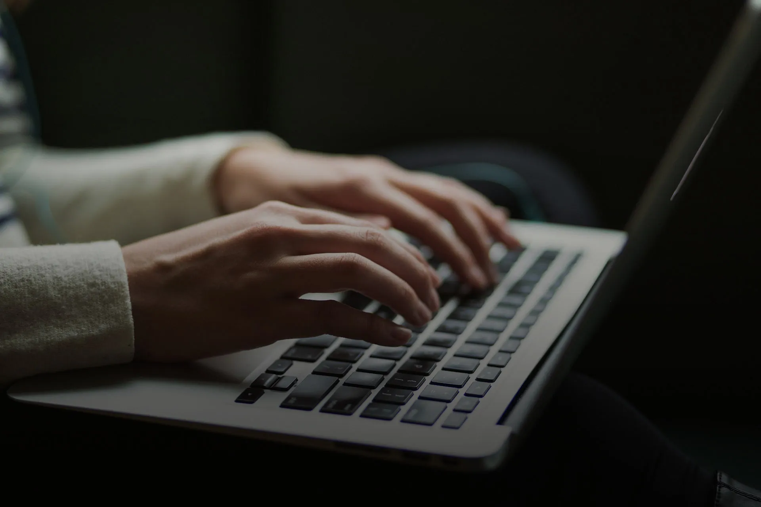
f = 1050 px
From the viewpoint of this photo, the laptop key seen at x=310, y=392 is 0.523 m away.
In this image, the depth of the laptop keyboard seen at x=415, y=362 is roughly 0.552 m.
Looking at pixel x=288, y=320 and pixel x=463, y=215, what sits nearer the lens is pixel x=288, y=320.
Pixel x=700, y=433 appears at a camera distance of 0.581 m.
